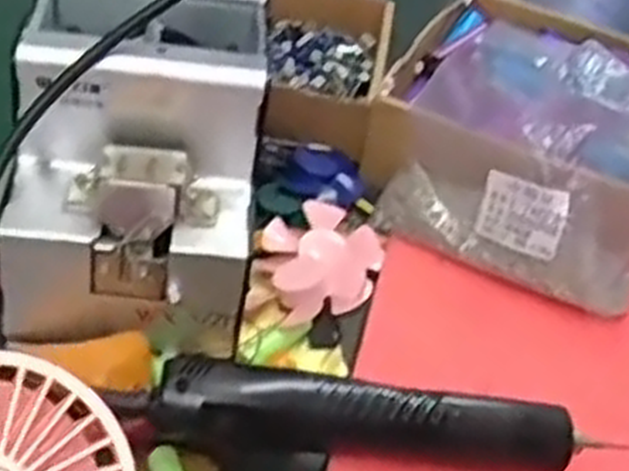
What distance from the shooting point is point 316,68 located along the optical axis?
0.726 meters

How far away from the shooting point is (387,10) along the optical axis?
748mm

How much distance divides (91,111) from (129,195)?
0.160 feet

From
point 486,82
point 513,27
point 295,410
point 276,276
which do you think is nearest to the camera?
point 295,410

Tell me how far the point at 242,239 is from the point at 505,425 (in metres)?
0.153

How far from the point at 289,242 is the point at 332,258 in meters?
0.030

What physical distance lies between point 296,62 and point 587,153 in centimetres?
22.9

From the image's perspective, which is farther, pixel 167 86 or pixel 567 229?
pixel 567 229

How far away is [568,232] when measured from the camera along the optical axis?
0.581 m

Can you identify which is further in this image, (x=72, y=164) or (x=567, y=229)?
(x=567, y=229)

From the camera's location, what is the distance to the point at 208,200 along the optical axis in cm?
50.2

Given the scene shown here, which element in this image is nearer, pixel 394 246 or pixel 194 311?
pixel 194 311

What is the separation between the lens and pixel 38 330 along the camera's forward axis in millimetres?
504

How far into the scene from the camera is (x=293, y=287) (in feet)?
1.819

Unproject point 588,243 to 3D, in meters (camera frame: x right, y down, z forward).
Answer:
(0.158, 0.005, 0.581)

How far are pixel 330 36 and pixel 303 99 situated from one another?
114 mm

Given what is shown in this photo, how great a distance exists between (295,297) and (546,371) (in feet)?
0.476

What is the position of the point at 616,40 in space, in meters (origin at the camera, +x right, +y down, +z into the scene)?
(0.221, -0.143, 0.739)

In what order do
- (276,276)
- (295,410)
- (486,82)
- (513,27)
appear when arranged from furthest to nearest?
1. (513,27)
2. (486,82)
3. (276,276)
4. (295,410)

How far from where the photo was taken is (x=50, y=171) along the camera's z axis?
50.1cm

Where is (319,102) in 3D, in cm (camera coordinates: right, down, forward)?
(0.3, -8.8, 65.8)

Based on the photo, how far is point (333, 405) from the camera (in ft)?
1.502

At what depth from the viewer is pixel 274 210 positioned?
614 millimetres
